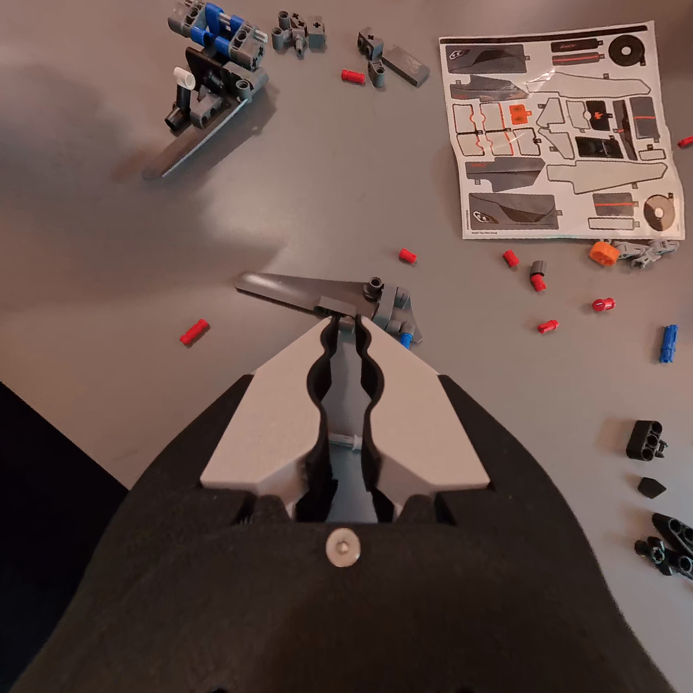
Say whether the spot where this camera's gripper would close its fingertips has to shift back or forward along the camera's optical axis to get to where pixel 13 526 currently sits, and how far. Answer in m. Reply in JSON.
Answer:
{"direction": "forward", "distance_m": 0.028}

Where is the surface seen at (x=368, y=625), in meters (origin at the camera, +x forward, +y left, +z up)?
(0.041, -0.003, -0.040)

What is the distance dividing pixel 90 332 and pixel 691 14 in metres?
0.505

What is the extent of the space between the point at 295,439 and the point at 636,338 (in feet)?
0.713

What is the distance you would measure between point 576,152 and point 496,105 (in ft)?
0.203

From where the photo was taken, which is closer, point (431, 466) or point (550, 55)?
point (431, 466)

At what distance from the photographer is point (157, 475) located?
64 millimetres

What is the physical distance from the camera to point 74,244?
15.8 cm

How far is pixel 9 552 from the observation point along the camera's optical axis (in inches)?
7.23

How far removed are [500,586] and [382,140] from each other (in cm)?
22.5

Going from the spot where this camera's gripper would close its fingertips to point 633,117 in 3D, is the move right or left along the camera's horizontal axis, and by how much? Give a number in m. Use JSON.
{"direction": "right", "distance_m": 0.197}

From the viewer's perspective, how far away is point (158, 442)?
142mm

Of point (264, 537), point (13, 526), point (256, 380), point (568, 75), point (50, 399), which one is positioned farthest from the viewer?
point (568, 75)

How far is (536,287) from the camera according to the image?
175 millimetres

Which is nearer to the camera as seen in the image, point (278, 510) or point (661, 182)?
point (278, 510)

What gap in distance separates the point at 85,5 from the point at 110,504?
0.337m

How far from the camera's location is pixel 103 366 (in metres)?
0.147

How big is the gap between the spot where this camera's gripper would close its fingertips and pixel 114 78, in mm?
212

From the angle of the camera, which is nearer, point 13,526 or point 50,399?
point 50,399

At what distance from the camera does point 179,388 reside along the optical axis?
14.8cm

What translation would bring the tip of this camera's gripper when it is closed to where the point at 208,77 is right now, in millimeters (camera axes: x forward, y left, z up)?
(14, 79, 139)

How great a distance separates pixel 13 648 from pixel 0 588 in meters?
0.037

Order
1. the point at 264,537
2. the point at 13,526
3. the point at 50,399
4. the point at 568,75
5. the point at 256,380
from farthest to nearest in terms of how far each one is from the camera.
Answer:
the point at 568,75 > the point at 13,526 > the point at 50,399 > the point at 256,380 > the point at 264,537

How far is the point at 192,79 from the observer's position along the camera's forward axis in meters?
0.168

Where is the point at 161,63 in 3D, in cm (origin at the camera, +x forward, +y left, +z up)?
(18.6, 11.9, 18.1)

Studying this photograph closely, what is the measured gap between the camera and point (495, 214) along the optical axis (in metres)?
0.181

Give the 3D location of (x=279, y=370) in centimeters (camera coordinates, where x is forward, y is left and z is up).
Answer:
(9.6, 2.2, -0.8)
